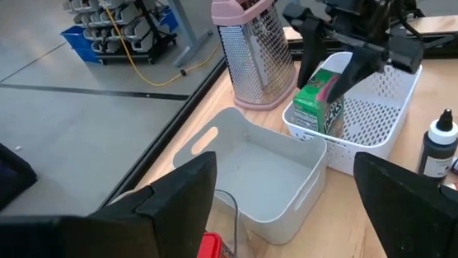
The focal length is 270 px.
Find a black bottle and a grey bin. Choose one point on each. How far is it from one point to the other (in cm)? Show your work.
Black bottle: at (439, 147), depth ≈ 29.8 cm
Grey bin: at (254, 174), depth ≈ 43.2 cm
Offset in the image plane ≈ 22.1 cm
Depth offset = 43.2 − 29.8 = 13.4 cm
Straight-line distance = √(offset in the image plane² + depth offset²) = √(22.1² + 13.4²) = 25.8 cm
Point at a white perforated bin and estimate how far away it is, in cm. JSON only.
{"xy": [378, 119], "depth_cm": 44.9}
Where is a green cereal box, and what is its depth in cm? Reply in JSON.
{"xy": [315, 106], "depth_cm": 34.7}
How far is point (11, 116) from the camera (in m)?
2.818
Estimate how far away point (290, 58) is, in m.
0.576
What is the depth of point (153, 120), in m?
2.169
